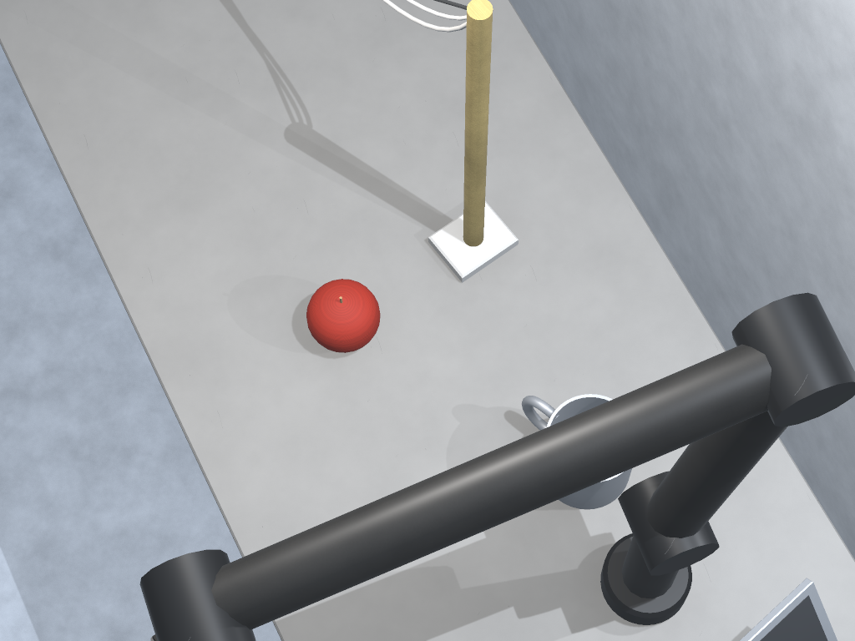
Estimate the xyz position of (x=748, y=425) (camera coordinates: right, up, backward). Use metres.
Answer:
(0.223, -0.073, -1.203)

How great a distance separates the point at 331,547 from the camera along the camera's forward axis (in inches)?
45.26

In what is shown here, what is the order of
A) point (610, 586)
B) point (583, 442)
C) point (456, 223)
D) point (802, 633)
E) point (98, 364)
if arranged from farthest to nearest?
point (98, 364)
point (456, 223)
point (610, 586)
point (802, 633)
point (583, 442)

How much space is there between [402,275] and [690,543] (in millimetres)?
478

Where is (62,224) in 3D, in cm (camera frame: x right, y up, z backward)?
(-54.3, 14.2, -257.0)

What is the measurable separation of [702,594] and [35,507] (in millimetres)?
1121

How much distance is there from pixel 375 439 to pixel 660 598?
1.027 ft

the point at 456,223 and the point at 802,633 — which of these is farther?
the point at 456,223

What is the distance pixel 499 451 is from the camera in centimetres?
115.7

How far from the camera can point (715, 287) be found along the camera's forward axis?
2224 mm

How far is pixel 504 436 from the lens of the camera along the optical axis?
1677 millimetres

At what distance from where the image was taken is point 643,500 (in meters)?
1.42

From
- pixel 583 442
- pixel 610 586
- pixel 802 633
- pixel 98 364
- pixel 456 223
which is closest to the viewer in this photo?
pixel 583 442

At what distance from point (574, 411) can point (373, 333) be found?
0.21 meters

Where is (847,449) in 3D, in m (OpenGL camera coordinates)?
(0.496, -0.152, -2.042)

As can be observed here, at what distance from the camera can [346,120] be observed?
1.82 meters

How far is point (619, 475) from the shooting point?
1.57 meters

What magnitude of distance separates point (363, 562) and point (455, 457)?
52.6 cm

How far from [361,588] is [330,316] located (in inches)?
10.24

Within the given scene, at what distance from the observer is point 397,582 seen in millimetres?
1621

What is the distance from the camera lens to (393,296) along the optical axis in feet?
5.70

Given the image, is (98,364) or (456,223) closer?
(456,223)
